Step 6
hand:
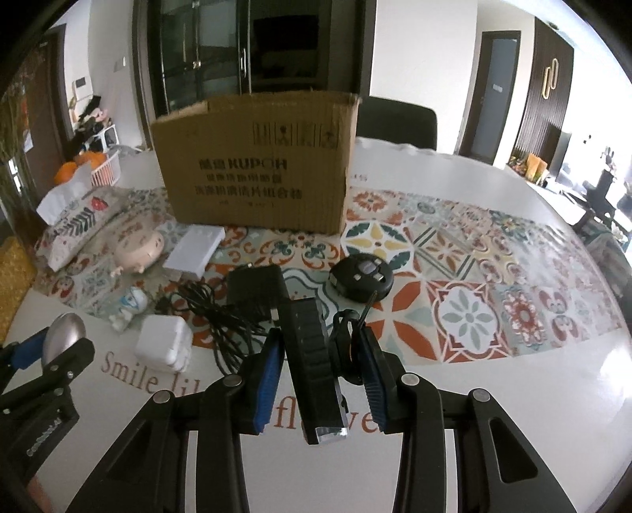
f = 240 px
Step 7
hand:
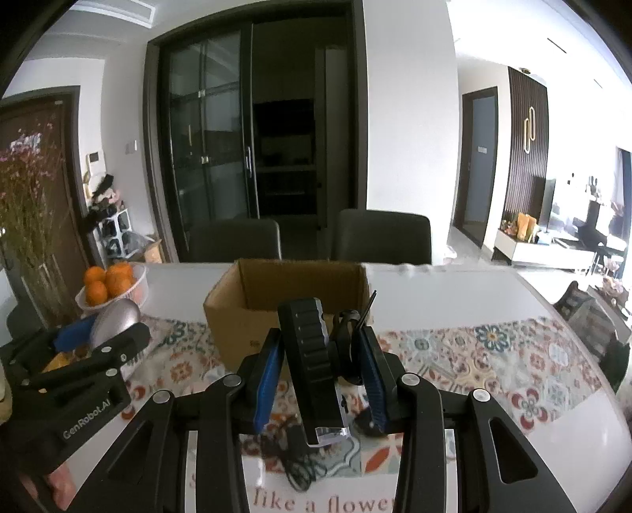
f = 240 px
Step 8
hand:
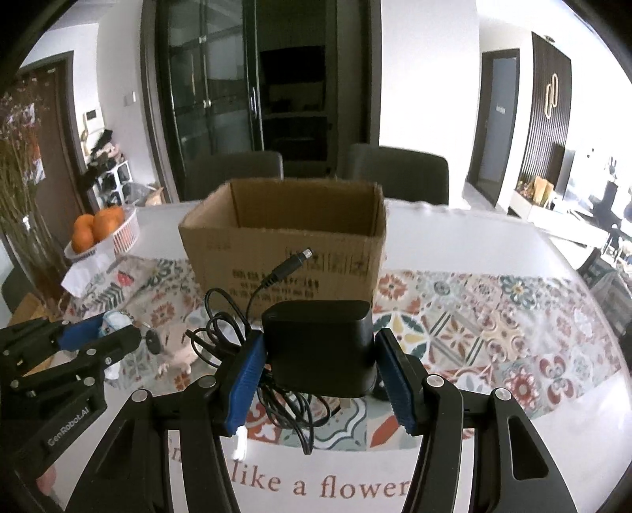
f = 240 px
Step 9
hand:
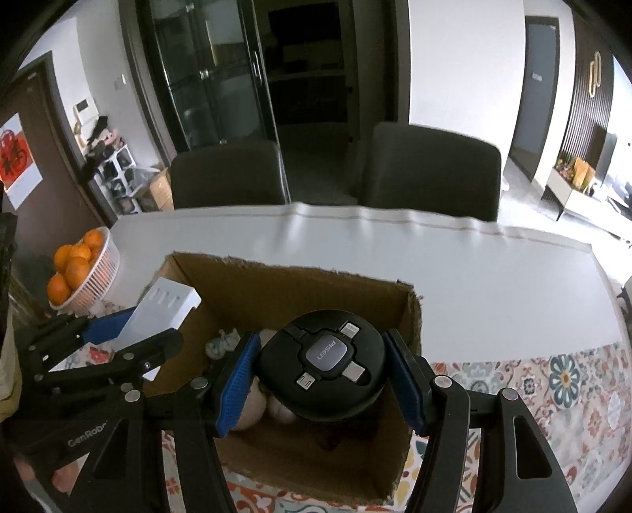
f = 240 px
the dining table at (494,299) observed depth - 309 mm
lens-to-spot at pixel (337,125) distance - 2623 mm
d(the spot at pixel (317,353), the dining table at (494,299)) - 347 mm
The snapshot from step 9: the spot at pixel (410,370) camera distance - 81 mm
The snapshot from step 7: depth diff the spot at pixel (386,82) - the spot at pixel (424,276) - 402 mm
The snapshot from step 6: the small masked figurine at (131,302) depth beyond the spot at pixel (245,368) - 104 mm
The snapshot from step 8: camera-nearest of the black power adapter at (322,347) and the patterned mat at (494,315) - The black power adapter
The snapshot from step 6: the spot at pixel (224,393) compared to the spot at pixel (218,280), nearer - The spot at pixel (224,393)
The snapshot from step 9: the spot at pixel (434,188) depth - 548 mm
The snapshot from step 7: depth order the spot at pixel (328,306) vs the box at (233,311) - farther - The spot at pixel (328,306)
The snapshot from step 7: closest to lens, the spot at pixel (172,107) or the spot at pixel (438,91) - The spot at pixel (438,91)
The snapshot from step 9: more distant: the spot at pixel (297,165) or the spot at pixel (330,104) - The spot at pixel (330,104)
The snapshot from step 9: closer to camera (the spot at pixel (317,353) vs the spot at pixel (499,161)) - The spot at pixel (317,353)
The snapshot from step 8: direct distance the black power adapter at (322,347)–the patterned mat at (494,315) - 361 mm
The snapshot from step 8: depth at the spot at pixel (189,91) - 1136 mm
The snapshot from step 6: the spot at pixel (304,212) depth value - 265 mm
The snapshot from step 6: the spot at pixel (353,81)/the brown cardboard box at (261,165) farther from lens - The spot at pixel (353,81)
